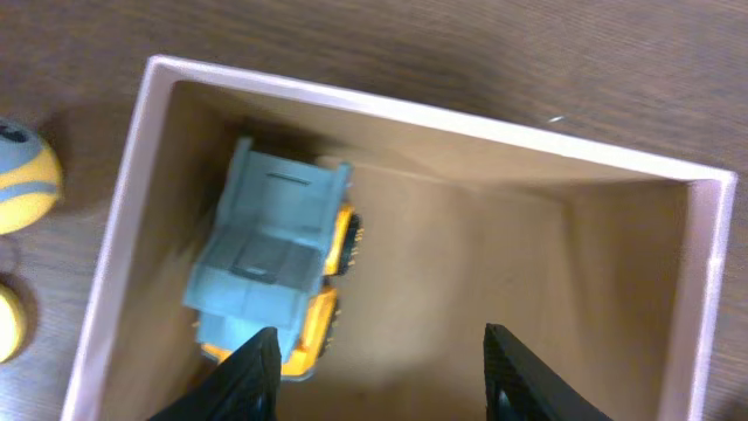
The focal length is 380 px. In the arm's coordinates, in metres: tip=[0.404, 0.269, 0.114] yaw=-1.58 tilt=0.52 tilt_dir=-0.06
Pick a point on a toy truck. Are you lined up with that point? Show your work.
Toy truck: pixel (286, 228)
Where the gripper would land: (365, 290)
Gap right in the image ≈ -0.033 m
Gap up in the image ≈ 0.032 m
Image right, in the arm's axes = (cos(yaw), sin(yaw)) = (cos(-1.58), sin(-1.58)) = (-0.009, -1.000)
Image up, in the arm's axes = (-sin(yaw), cos(yaw)) = (1.000, -0.009)
Move = gap right × image right + gap up × image up = -0.033 × (-0.009, -1.000) + 0.032 × (1.000, -0.009) = (0.032, 0.033) m
New position = tip + move = (0.404, 0.269) + (0.032, 0.033) = (0.436, 0.302) m
Length of the move = √(0.032² + 0.033²) = 0.046 m
Lined up (within 0.02 m)? 0.046 ≥ 0.02, so no
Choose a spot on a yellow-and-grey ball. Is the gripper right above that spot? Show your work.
Yellow-and-grey ball: pixel (29, 165)
Where the gripper would land: (365, 290)
Gap right in the image ≈ -0.164 m
Gap up in the image ≈ 0.062 m
Image right, in the arm's axes = (cos(yaw), sin(yaw)) = (cos(-1.58), sin(-1.58)) = (-0.009, -1.000)
Image up, in the arm's axes = (-sin(yaw), cos(yaw)) = (1.000, -0.009)
Move = gap right × image right + gap up × image up = -0.164 × (-0.009, -1.000) + 0.062 × (1.000, -0.009) = (0.063, 0.163) m
New position = tip + move = (0.404, 0.269) + (0.063, 0.163) = (0.467, 0.432) m
Length of the move = √(0.063² + 0.163²) = 0.175 m
Lined up (within 0.02 m)? 0.175 ≥ 0.02, so no
